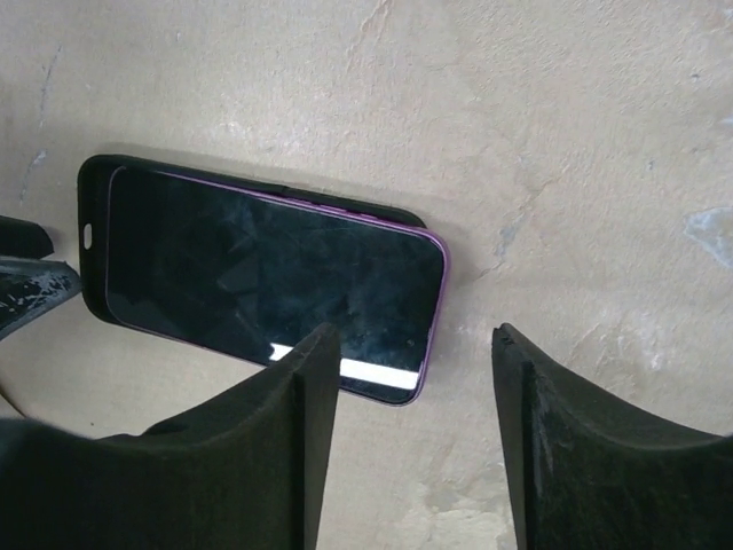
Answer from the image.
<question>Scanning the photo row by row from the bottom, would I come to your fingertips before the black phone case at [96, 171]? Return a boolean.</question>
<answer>True</answer>
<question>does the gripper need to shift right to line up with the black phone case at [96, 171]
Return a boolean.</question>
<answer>False</answer>
